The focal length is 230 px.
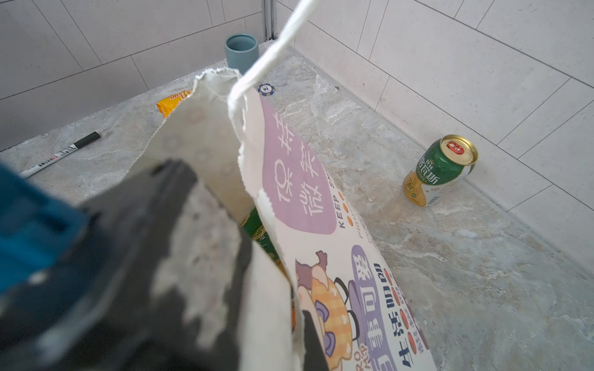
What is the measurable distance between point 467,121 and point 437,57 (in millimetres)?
121

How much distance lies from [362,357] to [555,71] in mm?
437

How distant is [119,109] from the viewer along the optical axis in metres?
0.501

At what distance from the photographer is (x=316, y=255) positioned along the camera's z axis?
12.2 cm

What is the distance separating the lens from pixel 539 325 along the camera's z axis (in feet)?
1.077

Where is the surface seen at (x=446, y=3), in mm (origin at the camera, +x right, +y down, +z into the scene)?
(234, -266, 372)

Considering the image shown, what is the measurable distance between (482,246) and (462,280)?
0.250 ft

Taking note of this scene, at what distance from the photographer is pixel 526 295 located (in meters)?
0.349

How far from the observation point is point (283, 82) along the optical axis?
58.0cm

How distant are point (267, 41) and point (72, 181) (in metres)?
0.577

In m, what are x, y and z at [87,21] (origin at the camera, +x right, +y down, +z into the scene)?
(-0.409, -0.301, 0.458)

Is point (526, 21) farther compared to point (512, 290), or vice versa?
point (512, 290)

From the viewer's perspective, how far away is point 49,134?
1.494 feet

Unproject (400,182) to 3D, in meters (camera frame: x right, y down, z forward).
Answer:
(0.199, -0.002, 0.442)

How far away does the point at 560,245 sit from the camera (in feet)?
1.323

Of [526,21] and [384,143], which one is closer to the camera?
[526,21]

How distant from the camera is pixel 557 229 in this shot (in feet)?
1.302

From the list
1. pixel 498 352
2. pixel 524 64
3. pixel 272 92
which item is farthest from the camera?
pixel 272 92

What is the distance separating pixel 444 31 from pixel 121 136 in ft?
2.028

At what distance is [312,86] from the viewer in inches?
22.75

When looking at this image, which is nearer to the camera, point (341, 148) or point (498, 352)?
point (498, 352)

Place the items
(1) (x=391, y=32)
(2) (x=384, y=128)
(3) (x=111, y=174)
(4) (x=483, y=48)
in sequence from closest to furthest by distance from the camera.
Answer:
(4) (x=483, y=48), (3) (x=111, y=174), (1) (x=391, y=32), (2) (x=384, y=128)

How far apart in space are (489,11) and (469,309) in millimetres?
406
